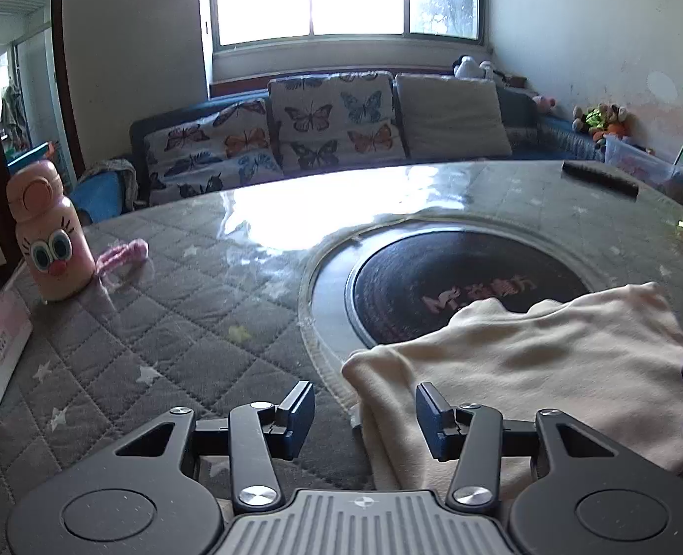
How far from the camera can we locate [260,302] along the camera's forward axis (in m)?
0.304

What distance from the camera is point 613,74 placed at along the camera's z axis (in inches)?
54.48

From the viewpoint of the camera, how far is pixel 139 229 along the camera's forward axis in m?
0.456

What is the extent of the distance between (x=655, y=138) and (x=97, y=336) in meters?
2.175

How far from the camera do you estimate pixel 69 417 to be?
20.3cm

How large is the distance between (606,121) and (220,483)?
7.156 feet

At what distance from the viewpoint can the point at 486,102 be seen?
5.716 feet

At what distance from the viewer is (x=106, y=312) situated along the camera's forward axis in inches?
12.01

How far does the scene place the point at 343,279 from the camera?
1.083 ft

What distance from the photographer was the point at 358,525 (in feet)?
0.164

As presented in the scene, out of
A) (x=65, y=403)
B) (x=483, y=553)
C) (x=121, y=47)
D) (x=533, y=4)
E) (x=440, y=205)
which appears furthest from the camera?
(x=533, y=4)

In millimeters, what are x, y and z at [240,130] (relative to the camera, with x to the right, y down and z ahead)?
(-469, -676, 1561)

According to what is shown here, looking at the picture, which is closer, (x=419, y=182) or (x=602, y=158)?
(x=419, y=182)

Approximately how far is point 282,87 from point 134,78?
798 millimetres

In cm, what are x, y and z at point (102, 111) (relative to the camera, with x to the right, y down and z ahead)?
(-126.9, -89.1, 149.6)

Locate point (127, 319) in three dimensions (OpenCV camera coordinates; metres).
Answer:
(-0.196, 0.035, 0.294)

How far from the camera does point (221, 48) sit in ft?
6.797

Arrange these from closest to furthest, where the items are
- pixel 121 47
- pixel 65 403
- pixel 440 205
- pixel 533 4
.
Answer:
1. pixel 65 403
2. pixel 440 205
3. pixel 121 47
4. pixel 533 4

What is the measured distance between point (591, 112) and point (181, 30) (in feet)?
7.302

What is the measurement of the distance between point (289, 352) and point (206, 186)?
4.444ft

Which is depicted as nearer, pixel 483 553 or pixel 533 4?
pixel 483 553

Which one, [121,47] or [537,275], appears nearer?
[537,275]

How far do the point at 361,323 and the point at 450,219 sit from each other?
0.210m
